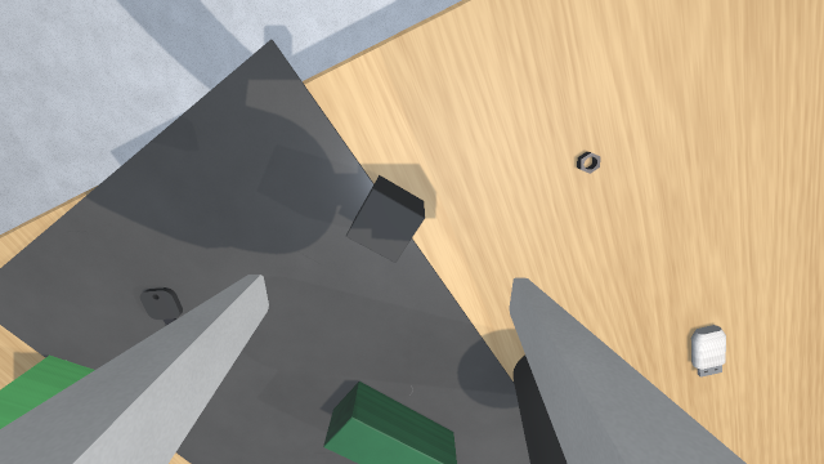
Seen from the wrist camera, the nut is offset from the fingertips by 0.10 m right.
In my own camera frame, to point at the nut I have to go up.
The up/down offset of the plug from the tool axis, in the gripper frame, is 0.09 m down.
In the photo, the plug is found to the right of the gripper.
